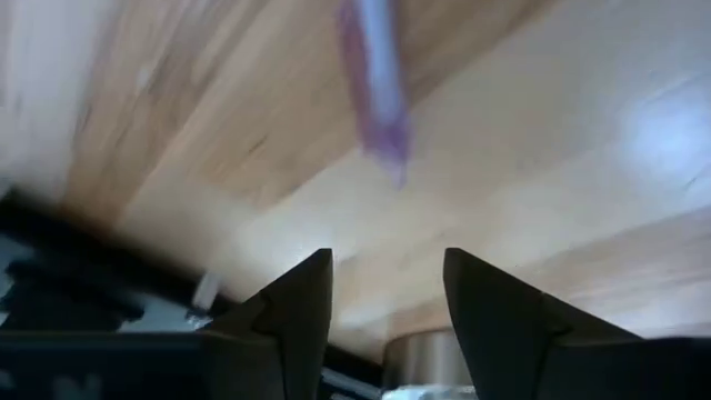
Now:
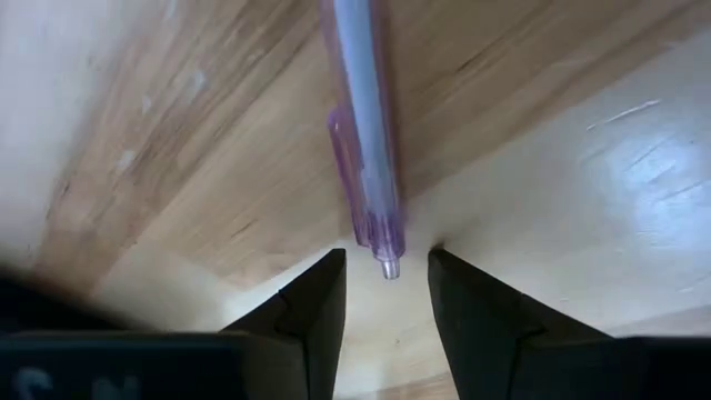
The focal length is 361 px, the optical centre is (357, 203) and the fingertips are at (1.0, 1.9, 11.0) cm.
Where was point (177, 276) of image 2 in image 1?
[197, 197]
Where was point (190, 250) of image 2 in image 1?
[207, 172]
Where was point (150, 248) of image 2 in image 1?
[169, 172]
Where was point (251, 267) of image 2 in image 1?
[267, 186]
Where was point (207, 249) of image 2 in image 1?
[223, 169]
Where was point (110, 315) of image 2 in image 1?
[134, 245]
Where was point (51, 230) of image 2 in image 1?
[77, 158]
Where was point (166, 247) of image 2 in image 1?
[184, 170]
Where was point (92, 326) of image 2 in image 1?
[119, 259]
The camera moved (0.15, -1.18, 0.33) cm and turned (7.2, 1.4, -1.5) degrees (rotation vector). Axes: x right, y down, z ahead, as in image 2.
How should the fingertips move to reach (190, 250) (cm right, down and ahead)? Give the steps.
Same point in image 1: (207, 172)
Lens distortion: small
With the camera's turn undone = (207, 172) rotated by (-7.2, -1.4, 1.5) degrees = (197, 213)
Parallax in y = 213 - 250 = -37 px
Pixels from centre = 213 - 203 = 10 px
Depth = (focal length * move down - pixels from centre * move ahead) / parallax = (361 * (-1.18) - 10 * 0.33) / (-37) = (-425.98 - 3.3) / (-37) = -429.28 / (-37) = 11.6 cm
Right of the camera = (x - centre x) * depth / focal length = (190 - 357) * 11.6 / 361 = -5.4 cm
Down from the camera = (y - centre y) * depth / focal length = (250 - 203) * 11.6 / 361 = 1.5 cm
From the fingertips = (right, down, depth) - fingertips = (-5.4, 1.5, 11.6) - (1.0, 1.9, 11.0) = (-6.4, -0.4, 0.6) cm
If I closed now, would that point be between the fingertips? no
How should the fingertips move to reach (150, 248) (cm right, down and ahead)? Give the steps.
Same point in image 1: (169, 172)
Lens distortion: small
With the camera's turn undone = (169, 172) rotated by (-7.2, -1.4, 1.5) degrees = (159, 212)
Parallax in y = 212 - 248 = -36 px
Pixels from centre = 212 - 203 = 9 px
Depth = (focal length * move down - pixels from centre * move ahead) / parallax = (361 * (-1.18) - 9 * 0.33) / (-36) = (-425.98 - 2.97) / (-36) = -428.95 / (-36) = 11.9 cm
Right of the camera = (x - centre x) * depth / focal length = (150 - 357) * 11.9 / 361 = -6.8 cm
Down from the camera = (y - centre y) * depth / focal length = (248 - 203) * 11.9 / 361 = 1.5 cm
From the fingertips = (right, down, depth) - fingertips = (-6.8, 1.5, 11.9) - (1.0, 1.9, 11.0) = (-7.8, -0.4, 0.9) cm
If I closed now, would that point be between the fingertips? no
